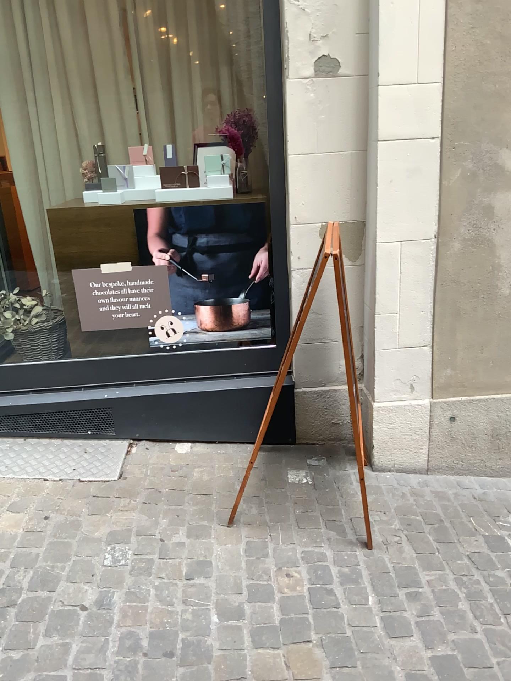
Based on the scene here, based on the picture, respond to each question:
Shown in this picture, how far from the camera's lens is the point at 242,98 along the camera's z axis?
2.85 metres

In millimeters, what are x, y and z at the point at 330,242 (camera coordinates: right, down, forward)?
(271, -326, 2029)

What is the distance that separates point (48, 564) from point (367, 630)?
3.68ft

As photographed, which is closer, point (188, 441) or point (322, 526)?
point (322, 526)

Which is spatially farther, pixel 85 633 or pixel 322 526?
pixel 322 526

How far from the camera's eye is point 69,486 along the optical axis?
2.42 m

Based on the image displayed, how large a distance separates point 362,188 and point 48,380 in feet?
5.66

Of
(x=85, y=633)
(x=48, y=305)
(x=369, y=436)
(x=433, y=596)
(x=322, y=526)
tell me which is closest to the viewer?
(x=85, y=633)

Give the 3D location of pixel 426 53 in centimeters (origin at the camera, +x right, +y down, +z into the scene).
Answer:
(66, -108, 218)

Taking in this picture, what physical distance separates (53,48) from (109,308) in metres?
1.38

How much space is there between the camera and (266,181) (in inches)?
99.6

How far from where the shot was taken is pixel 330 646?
69.9 inches

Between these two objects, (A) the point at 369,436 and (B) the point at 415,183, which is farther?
(A) the point at 369,436

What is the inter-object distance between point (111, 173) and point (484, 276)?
6.13 feet

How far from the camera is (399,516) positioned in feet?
7.84

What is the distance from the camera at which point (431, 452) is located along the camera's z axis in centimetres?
269

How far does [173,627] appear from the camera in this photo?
1794mm

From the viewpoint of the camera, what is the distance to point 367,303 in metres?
2.47

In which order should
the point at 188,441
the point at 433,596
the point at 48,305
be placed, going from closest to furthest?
the point at 433,596 → the point at 188,441 → the point at 48,305

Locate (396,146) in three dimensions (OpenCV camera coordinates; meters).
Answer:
(0.57, -0.75, 2.27)

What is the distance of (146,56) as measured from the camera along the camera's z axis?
2.87m

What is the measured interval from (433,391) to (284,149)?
1.28 meters

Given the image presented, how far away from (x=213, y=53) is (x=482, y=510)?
2.54m
